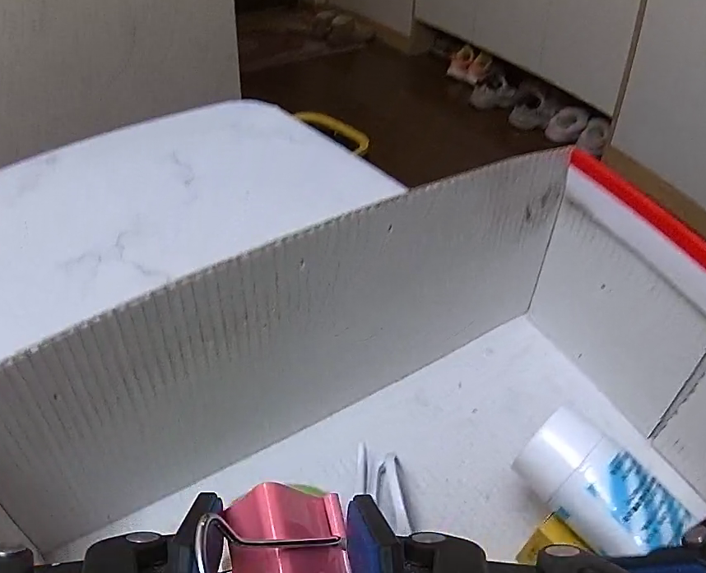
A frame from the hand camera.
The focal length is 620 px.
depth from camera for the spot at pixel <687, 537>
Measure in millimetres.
The spot at pixel <687, 537> sits about 138 mm away.
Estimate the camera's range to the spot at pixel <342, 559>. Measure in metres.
Close to 0.138 m.
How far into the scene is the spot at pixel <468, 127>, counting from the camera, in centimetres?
It's roughly 208.4 cm from the lens.
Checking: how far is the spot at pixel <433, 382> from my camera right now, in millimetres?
Somewhere near 296 mm.
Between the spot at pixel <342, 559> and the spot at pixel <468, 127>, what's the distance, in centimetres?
It comes to 208.4 cm.
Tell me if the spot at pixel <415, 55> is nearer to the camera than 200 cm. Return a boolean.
false
